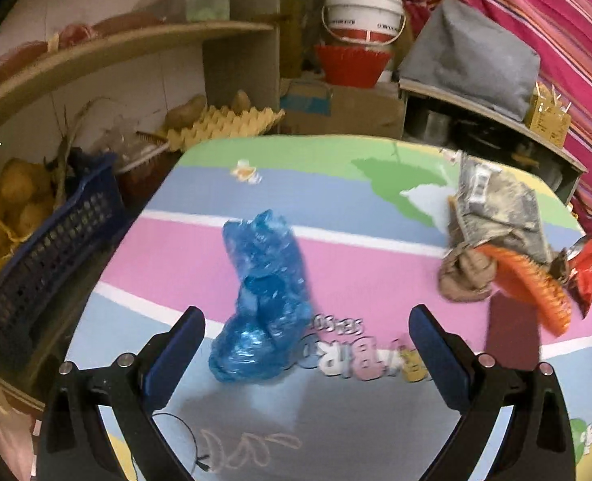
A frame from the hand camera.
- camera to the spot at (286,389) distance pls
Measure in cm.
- 12.8 cm
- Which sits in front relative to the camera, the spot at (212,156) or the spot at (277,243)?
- the spot at (277,243)
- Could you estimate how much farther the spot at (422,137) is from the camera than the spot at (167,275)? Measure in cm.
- 56.1 cm
